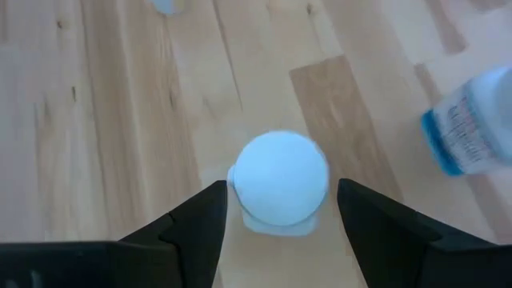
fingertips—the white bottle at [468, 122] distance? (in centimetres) 11.1 cm.
